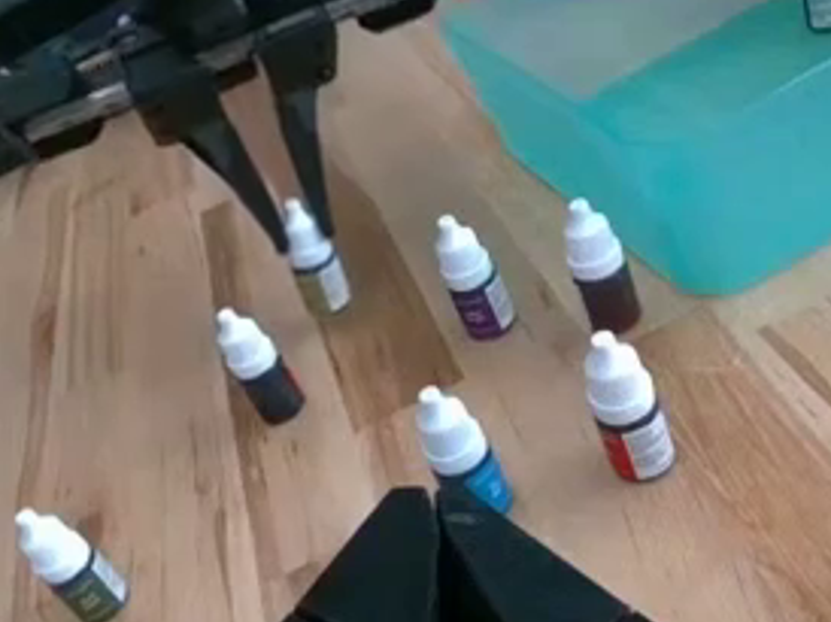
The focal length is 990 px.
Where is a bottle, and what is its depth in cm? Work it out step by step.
Location: (77, 571)
Opposite edges: (17, 513), (116, 612)
Size in the image = √((116 - 17)² + (612 - 513)²) = 140 px
Real size ≈ 4.8 cm
Depth = focal length × real size / size in the image = 990 × 4.8 / 140 = 33.9 cm
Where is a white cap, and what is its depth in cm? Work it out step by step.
Location: (447, 429)
Opposite edges: (428, 390), (468, 472)
Size in the image = √((468 - 428)² + (472 - 390)²) = 91 px
Real size ≈ 2.6 cm
Depth = focal length × real size / size in the image = 990 × 2.6 / 91 = 28.3 cm
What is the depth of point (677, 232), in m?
0.311
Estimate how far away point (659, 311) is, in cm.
33.5
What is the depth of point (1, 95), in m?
0.363
